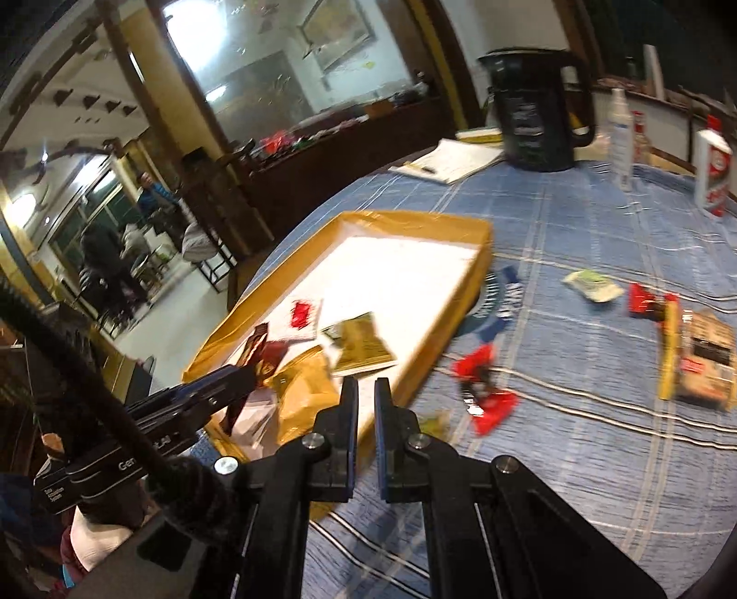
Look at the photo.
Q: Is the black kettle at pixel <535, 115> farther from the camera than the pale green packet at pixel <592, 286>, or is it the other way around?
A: The black kettle
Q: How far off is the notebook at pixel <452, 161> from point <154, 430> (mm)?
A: 615 mm
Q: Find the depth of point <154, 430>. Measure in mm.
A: 95 mm
